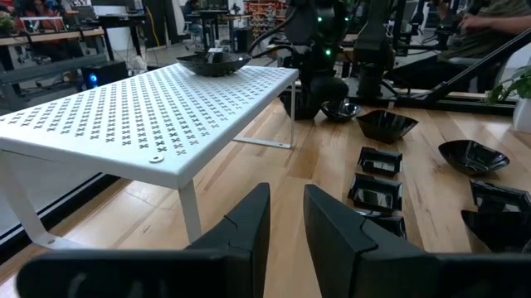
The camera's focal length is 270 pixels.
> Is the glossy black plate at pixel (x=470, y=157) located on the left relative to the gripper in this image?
no
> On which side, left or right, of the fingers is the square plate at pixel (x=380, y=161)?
right
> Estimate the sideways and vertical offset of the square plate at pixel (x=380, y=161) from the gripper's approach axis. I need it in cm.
right: 17.0 centimetres, down: 10.6 centimetres
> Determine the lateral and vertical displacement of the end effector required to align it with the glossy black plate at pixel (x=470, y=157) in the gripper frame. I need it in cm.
right: 30.9 centimetres, down: 9.6 centimetres
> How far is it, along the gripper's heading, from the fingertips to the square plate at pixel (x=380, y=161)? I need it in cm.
30.1 centimetres
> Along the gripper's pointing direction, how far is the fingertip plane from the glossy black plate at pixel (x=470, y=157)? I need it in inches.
11.6 inches
